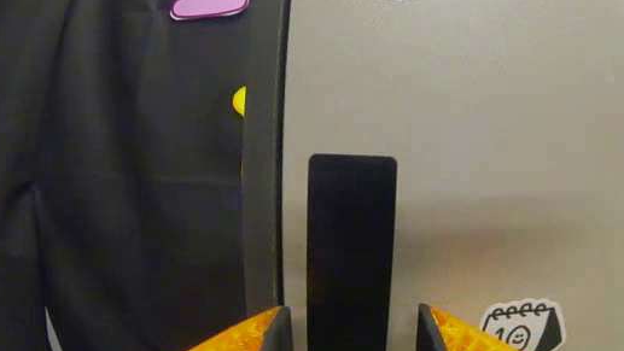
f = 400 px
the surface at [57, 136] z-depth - 41.9cm.
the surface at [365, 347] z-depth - 14.3cm.
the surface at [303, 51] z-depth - 14.5cm.
